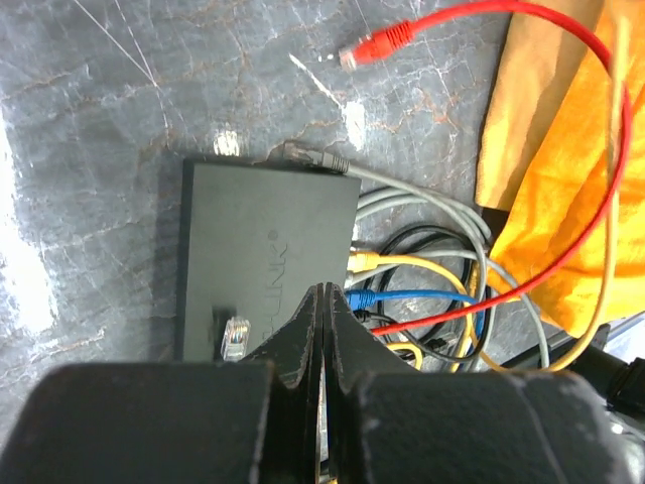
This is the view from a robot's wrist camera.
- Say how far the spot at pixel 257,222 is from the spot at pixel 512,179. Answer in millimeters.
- Just about 238mm.
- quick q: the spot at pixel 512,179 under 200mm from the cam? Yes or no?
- No.
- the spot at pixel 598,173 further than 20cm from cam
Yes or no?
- Yes.
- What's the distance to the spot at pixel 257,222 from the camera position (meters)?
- I'd estimate 0.214m.
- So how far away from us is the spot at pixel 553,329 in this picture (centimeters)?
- 53.4cm or so.
